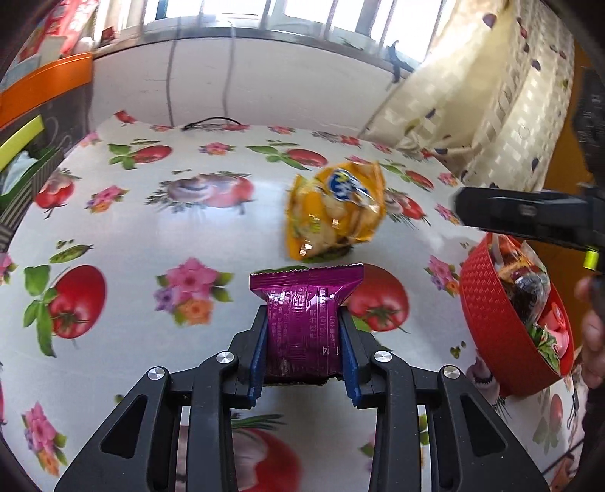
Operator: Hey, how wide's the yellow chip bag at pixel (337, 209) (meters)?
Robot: about 0.09 meters
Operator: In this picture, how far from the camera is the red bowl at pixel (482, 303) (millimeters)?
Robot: about 164 millimeters
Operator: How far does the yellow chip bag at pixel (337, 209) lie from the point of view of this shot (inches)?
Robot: about 7 inches
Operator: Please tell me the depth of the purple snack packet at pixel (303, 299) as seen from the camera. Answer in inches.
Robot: about 4 inches
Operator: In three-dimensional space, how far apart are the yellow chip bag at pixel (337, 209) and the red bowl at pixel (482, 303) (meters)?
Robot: about 0.16 meters
